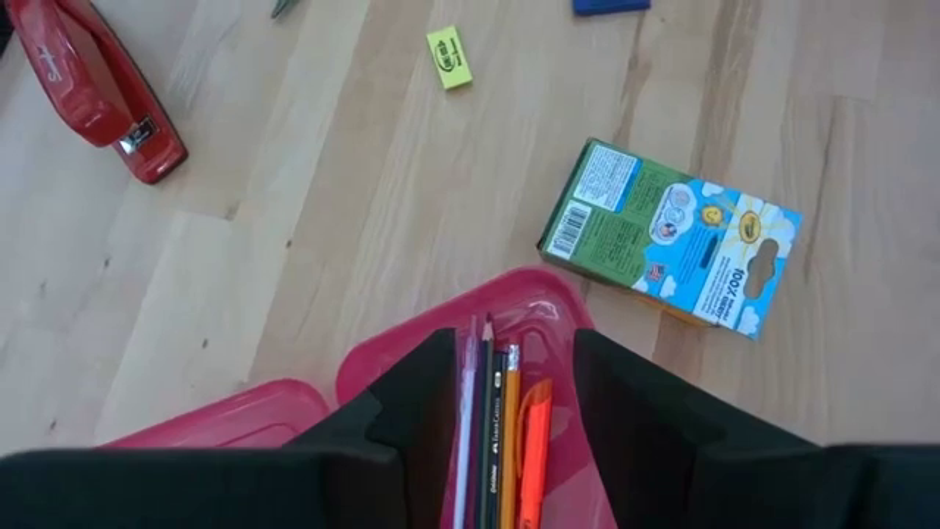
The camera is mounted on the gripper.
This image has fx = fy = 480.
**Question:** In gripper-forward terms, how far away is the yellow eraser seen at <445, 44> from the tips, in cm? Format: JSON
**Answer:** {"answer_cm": 25.1}

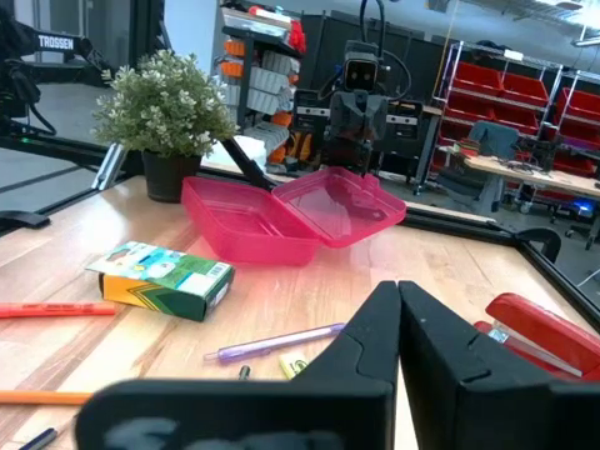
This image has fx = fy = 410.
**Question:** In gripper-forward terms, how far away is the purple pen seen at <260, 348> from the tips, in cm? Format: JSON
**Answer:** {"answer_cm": 19.8}

